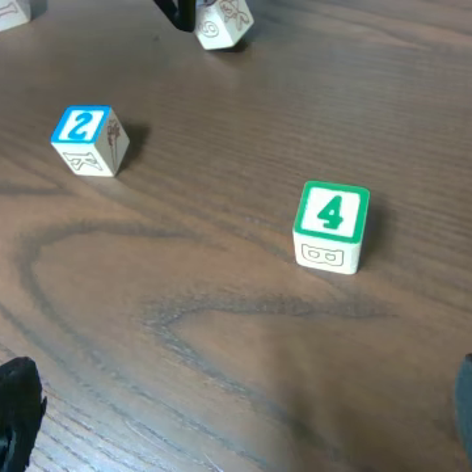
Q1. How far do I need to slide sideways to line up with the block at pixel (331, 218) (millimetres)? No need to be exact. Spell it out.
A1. right thirty-nine millimetres

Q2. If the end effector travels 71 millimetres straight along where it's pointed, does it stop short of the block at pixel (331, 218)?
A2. yes

